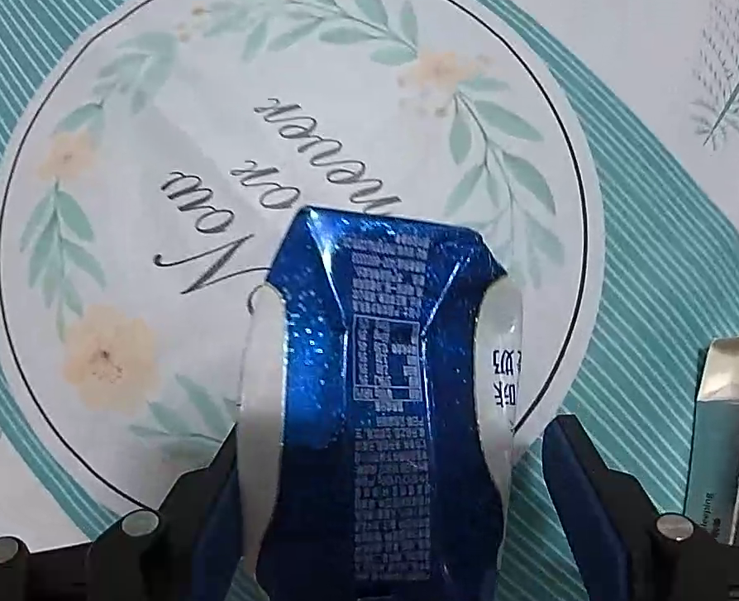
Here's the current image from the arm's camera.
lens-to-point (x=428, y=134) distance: 5.9 inches
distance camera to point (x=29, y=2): 5.8 inches
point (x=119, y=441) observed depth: 5.3 inches
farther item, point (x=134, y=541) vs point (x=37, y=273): Point (x=37, y=273)
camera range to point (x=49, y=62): 5.7 inches
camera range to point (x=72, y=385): 5.3 inches
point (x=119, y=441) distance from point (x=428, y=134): 5.2 inches
